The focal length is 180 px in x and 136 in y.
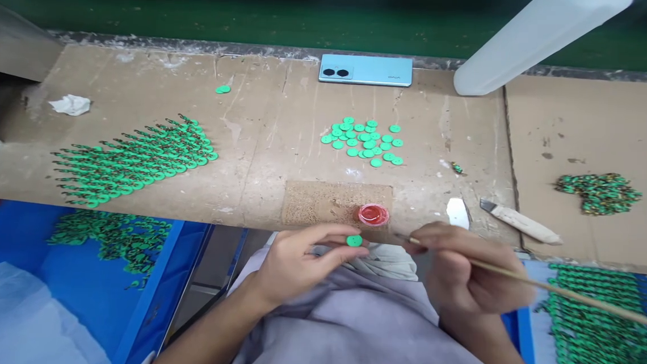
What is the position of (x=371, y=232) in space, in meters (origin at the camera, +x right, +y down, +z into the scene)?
(0.067, 0.095, 0.273)

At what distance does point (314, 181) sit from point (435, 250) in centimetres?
17.9

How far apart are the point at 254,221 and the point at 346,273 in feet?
0.707

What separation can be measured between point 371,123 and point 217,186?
28.2 cm

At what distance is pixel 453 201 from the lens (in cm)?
29.0

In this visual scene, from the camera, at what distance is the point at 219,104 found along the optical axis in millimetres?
293

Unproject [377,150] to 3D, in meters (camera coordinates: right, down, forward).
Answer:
(0.086, -0.066, 0.294)

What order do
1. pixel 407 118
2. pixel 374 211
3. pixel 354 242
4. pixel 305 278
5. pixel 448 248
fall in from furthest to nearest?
pixel 407 118
pixel 374 211
pixel 354 242
pixel 305 278
pixel 448 248

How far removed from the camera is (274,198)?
273 millimetres

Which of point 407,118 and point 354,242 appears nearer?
point 354,242

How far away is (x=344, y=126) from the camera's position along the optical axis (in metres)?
0.296

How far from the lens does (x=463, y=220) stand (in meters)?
0.287

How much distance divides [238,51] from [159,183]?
13.58 inches

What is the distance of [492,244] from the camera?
0.430ft

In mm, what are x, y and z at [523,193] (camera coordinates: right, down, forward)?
(299, 22, 297)

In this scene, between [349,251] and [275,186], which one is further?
[275,186]

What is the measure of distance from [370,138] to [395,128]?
0.161 ft

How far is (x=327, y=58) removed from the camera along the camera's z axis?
0.308 meters

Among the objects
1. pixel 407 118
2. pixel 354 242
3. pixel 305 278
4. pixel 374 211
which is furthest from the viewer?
pixel 407 118

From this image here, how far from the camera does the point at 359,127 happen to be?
297 millimetres

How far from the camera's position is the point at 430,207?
0.938 feet

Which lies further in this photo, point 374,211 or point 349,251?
point 374,211

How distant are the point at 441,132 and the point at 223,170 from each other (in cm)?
36.3
